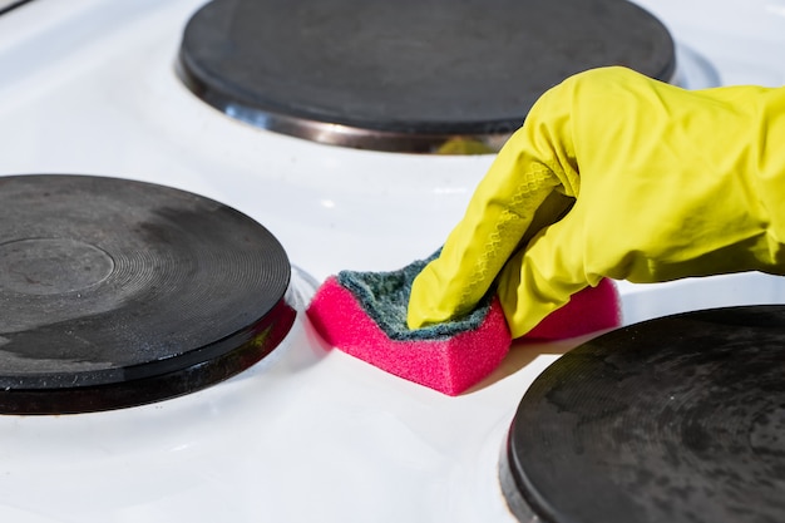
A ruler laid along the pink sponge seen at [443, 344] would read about 9 centimeters.
